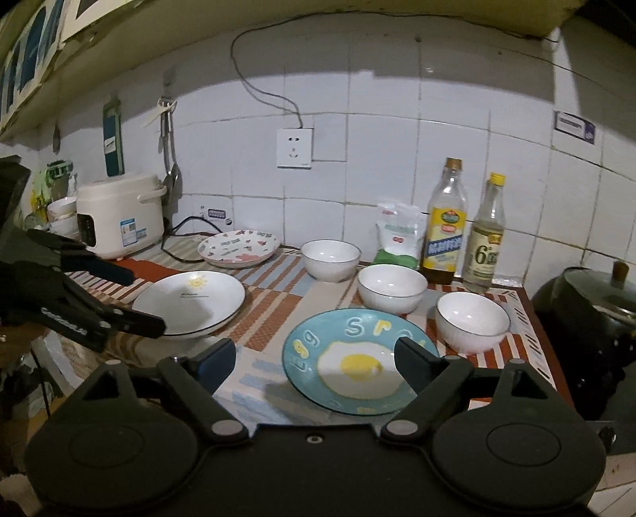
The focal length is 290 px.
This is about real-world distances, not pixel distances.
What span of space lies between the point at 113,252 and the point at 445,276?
80.1 cm

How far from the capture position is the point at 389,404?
0.310 metres

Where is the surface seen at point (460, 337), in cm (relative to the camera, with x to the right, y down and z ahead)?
(19.8, 8.3, 35.7)

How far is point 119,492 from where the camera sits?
0.032 metres

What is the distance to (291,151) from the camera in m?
0.642

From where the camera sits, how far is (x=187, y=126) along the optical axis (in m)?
0.703

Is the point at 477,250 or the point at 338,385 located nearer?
the point at 338,385

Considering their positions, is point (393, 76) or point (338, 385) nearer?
point (338, 385)

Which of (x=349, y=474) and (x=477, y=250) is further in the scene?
(x=477, y=250)

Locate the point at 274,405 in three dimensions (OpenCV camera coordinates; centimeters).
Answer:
(-4.5, 15.0, 31.9)

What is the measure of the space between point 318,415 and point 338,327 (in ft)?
0.496

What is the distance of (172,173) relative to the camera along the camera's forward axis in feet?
2.516

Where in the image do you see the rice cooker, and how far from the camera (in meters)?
[119, 215], 0.622 meters

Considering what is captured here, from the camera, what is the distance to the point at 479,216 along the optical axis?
528 millimetres

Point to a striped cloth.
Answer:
[274,278]

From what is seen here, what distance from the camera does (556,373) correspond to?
1.078 ft

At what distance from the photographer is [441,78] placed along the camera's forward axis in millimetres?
466

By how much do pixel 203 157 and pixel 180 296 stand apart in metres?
0.431

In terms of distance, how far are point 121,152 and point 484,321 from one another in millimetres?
1145
